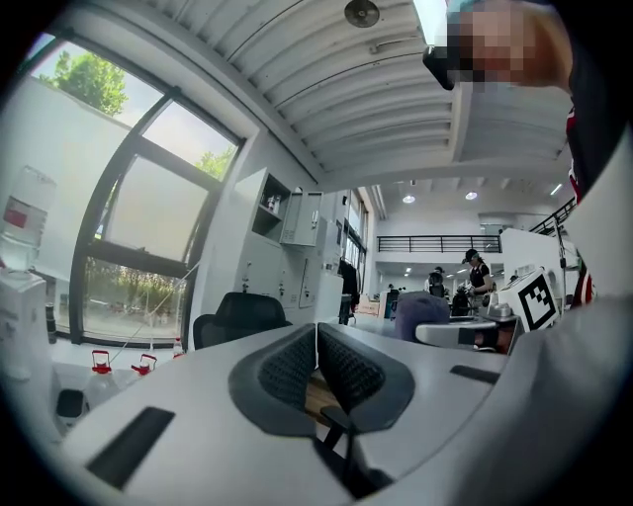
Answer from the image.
Question: Let me know the depth of the chair at (242, 311). Give it in feet.
Answer: 2.3 feet

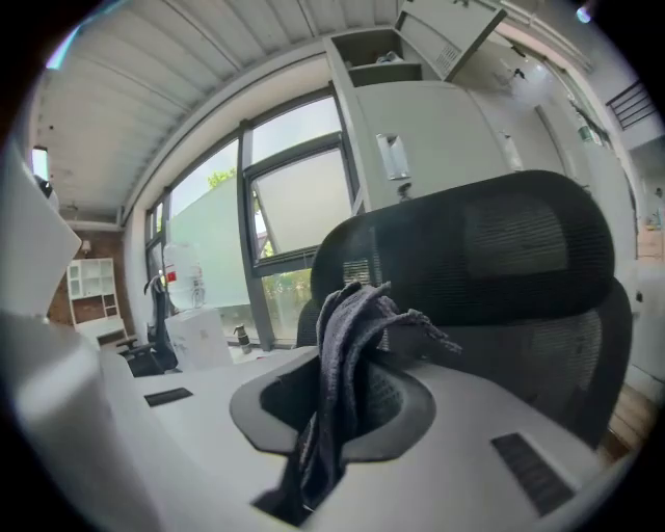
Question: Let me know the depth of pixel (380, 167). Give it in feet.
Answer: 0.9 feet

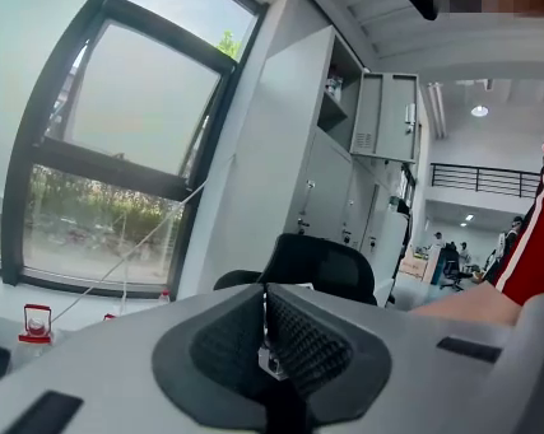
Question: Let me know the depth of the chair at (324, 264). Give it in feet.
Answer: 1.8 feet

